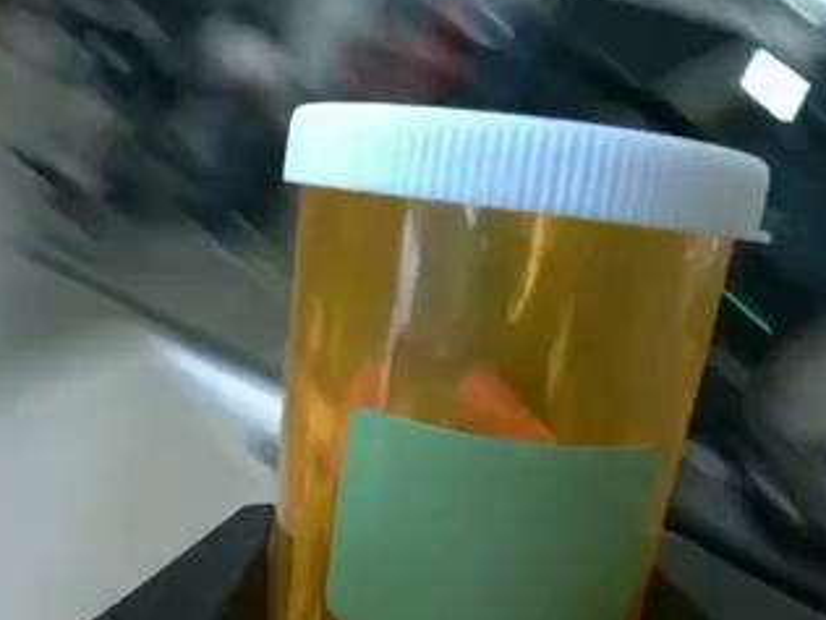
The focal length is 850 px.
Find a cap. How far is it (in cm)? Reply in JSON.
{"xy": [427, 153], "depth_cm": 6.8}
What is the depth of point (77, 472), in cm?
50.2
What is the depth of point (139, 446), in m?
0.569
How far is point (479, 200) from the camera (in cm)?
6.8
